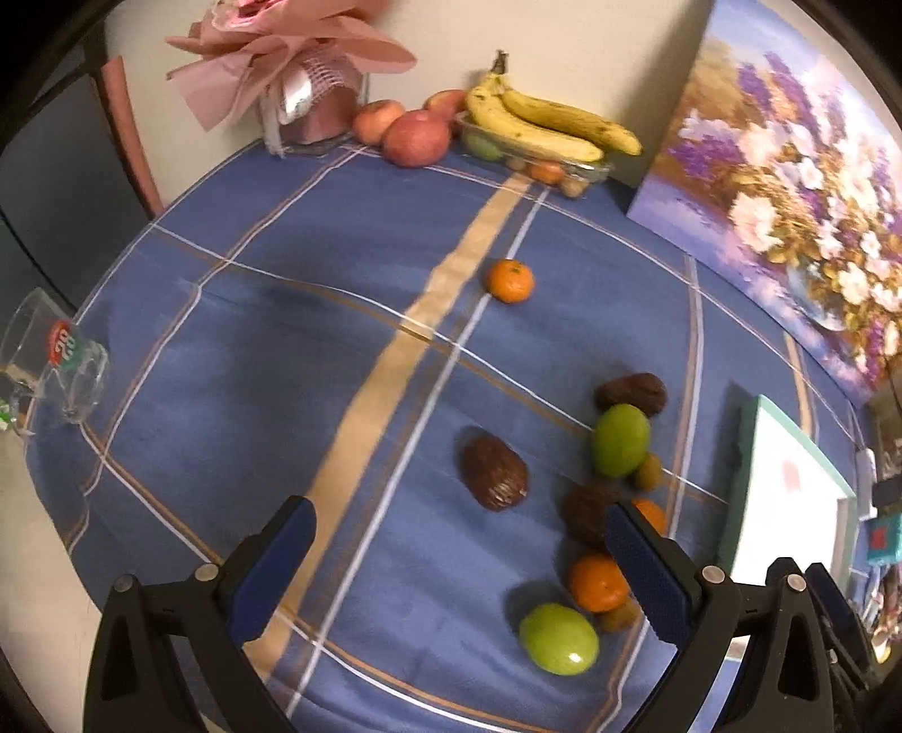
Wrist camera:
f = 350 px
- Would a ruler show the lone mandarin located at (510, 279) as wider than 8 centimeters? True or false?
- False.
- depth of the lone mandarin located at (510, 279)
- 23.9 centimeters.
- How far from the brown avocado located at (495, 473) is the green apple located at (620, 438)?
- 8.1 centimeters.
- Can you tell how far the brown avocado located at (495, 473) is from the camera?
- 18.1 centimeters.
